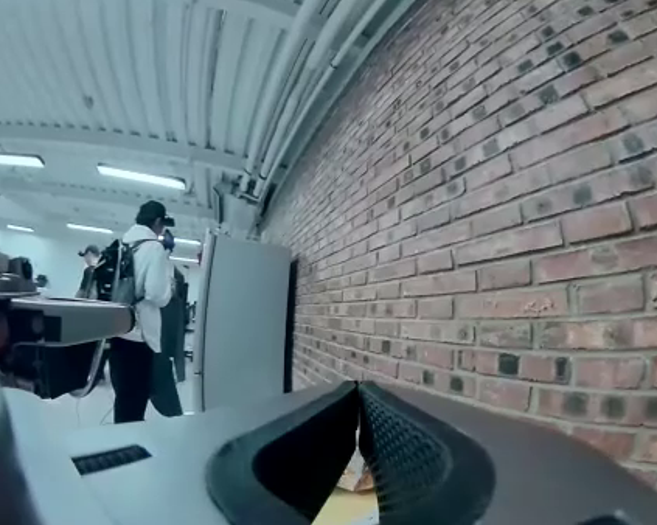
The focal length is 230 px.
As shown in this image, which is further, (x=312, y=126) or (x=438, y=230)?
(x=312, y=126)

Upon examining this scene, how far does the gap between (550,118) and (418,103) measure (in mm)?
481

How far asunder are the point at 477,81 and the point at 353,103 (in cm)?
88.5

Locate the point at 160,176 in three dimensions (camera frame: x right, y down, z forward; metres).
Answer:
(-2.239, -1.125, 2.727)

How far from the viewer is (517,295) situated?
35.0 cm

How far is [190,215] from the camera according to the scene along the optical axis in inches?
138.96

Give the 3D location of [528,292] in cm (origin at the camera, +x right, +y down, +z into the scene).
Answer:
(36.0, 5.5, 33.1)

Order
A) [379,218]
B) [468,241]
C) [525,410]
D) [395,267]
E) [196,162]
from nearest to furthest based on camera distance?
[525,410] → [468,241] → [395,267] → [379,218] → [196,162]

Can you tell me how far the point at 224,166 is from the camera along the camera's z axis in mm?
2719

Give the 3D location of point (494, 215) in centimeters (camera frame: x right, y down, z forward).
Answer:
(34.7, -10.2, 41.4)

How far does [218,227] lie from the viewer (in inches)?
146.46

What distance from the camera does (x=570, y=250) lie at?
0.886 feet

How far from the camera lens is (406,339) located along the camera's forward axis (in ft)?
2.003

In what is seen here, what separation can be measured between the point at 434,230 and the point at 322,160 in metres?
1.161

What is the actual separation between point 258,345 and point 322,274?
629mm

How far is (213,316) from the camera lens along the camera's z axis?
129.7 cm

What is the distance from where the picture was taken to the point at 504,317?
36.9cm

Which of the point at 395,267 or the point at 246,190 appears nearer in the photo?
the point at 395,267

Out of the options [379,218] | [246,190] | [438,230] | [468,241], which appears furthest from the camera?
[246,190]

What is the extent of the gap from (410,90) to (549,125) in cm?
57.6

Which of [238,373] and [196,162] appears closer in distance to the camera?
[238,373]

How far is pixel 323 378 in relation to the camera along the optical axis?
104.0cm

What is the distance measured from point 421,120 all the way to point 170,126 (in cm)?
289.6
